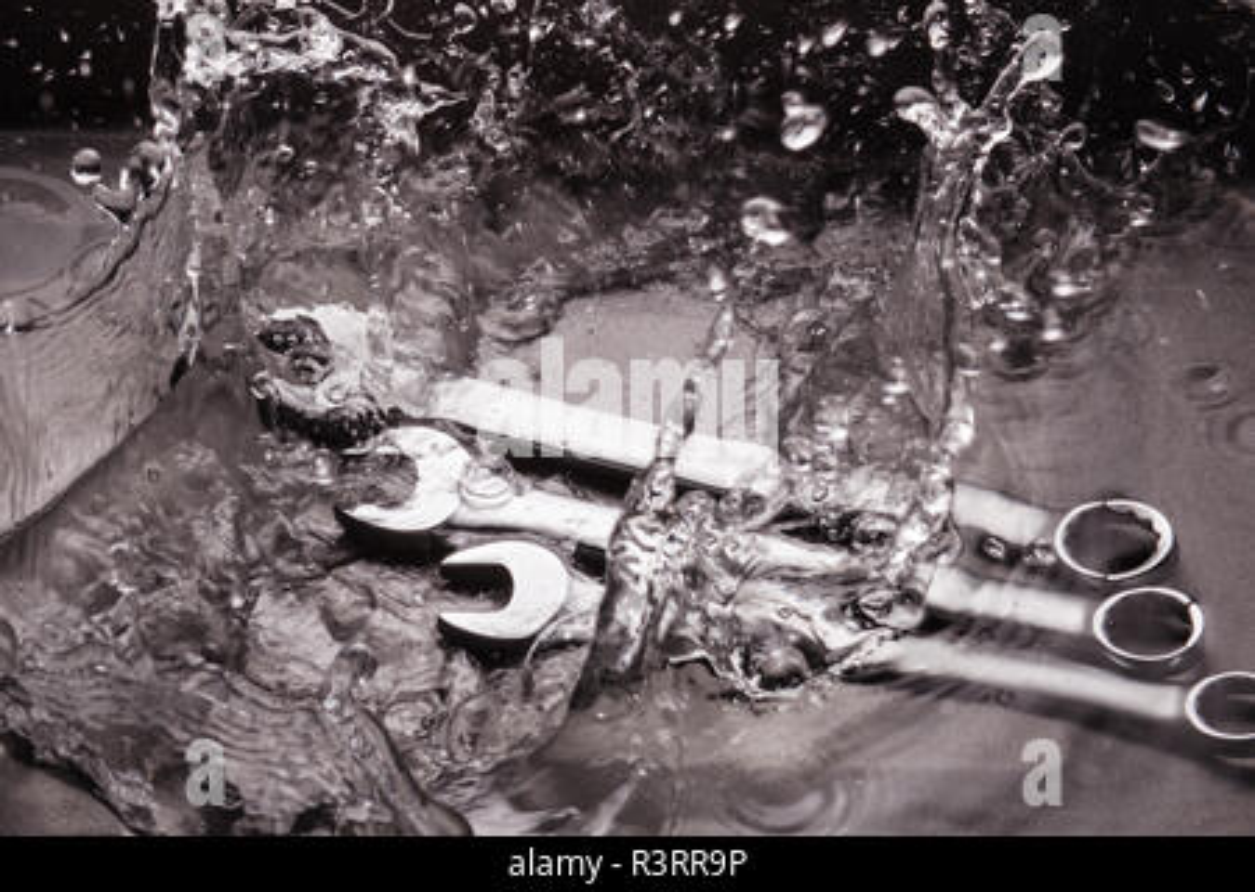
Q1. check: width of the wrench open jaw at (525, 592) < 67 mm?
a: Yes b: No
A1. a

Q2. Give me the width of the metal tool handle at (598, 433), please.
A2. 12 mm

